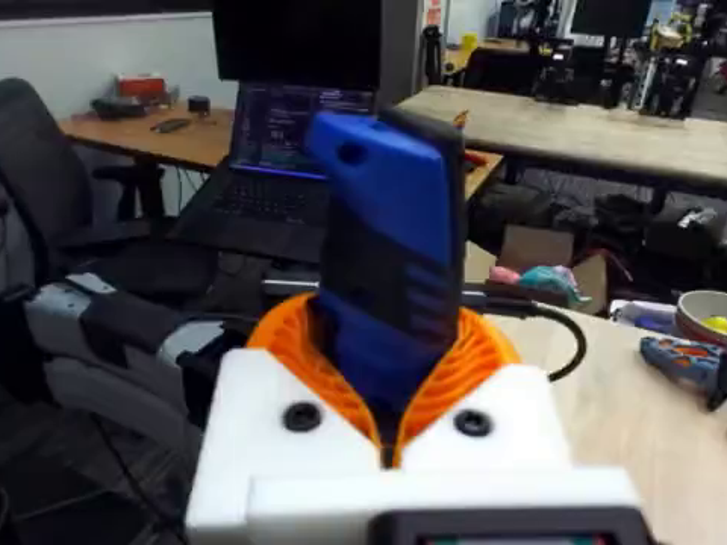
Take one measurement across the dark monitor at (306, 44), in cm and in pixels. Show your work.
Real size ≈ 59.4 cm
Edges: (217, 44), (380, 44)
Size in the image = 380 − 217 = 163 px
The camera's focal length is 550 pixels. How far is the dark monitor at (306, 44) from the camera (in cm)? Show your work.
Distance from the camera = focal length × real size ÷ size in the image = 550 × 59.4 ÷ 163 = 200.4 cm
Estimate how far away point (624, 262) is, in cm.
251.0
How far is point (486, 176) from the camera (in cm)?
171.6
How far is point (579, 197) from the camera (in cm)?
340.4
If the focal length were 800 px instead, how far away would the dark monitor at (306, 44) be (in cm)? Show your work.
Distance from the camera = focal length × real size ÷ size in the image = 800 × 59.4 ÷ 163 = 291.5 cm
